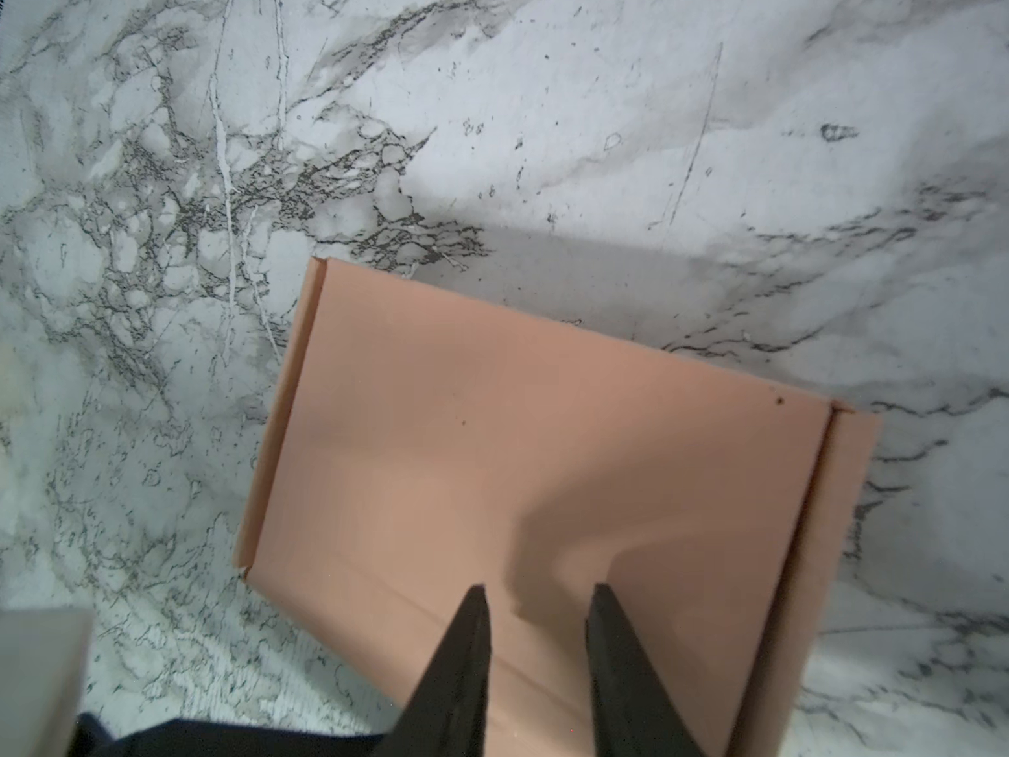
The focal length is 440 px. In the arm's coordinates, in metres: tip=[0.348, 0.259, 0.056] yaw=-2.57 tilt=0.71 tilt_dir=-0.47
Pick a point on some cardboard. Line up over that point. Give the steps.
Cardboard: at (522, 454)
Going straight down, the gripper lands at: (563, 600)
Gap right in the image ≈ -0.012 m
Gap up in the image ≈ 0.031 m
Image right, in the arm's axes = (cos(yaw), sin(yaw)) = (cos(-2.57), sin(-2.57)) = (-0.841, -0.541)
Image up, in the arm's axes = (-sin(yaw), cos(yaw)) = (0.541, -0.841)
Move = gap right · image right + gap up · image up = -0.012 · (-0.841, -0.541) + 0.031 · (0.541, -0.841) = (0.027, -0.020) m
New position = tip + move = (0.348, 0.259) + (0.027, -0.020) = (0.375, 0.239) m
Distance to move = √(0.027² + (-0.020)²) = 0.034 m
Lined up before moving (within 0.02 m)? 0.034 ≥ 0.02, so no
